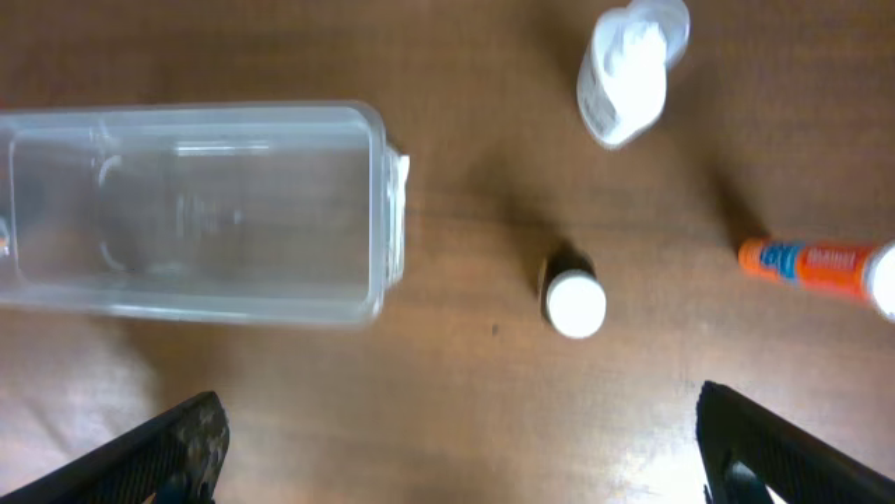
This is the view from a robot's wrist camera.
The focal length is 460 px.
Operator: Which way should the container at (213, 214) be pushed to move it toward the middle of the photo, right or left?
Robot: right
Operator: If the goal is to get the bottle at (641, 32) farther from the photo's vertical midline, should I tap its right or left side?
Robot: left
Operator: If the photo were mistakenly rotated 180 degrees and then flipped left-to-right, which side of centre would the container at (213, 214) be on, right or left?
Robot: left
Operator: Which vertical line of a 3x3 composition grid lies farther from the bottle at (641, 32): right or left?
Robot: left
Operator: If the photo were rotated 90 degrees clockwise, which would be further right: the white cap at (576, 294) or the bottle at (641, 32)?
Robot: the bottle
